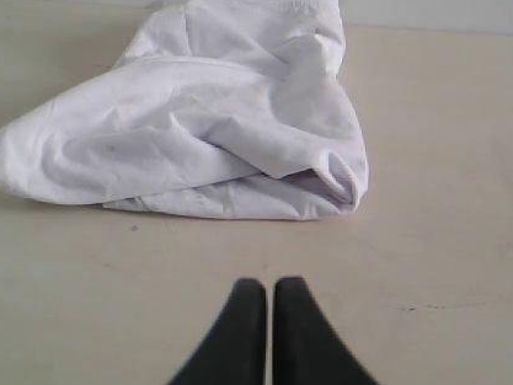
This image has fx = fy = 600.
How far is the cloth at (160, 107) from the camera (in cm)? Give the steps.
True size: about 22.6 cm
Endpoints: (33, 110), (349, 103)
Apparent size = sqrt((349 - 33)^2 + (110 - 103)^2) = 316 px
Depth = focal length * true size / apparent size = 600 * 22.6 / 316 = 42.9 cm
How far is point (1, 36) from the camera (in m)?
0.631
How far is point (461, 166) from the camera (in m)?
0.454
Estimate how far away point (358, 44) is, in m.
0.626
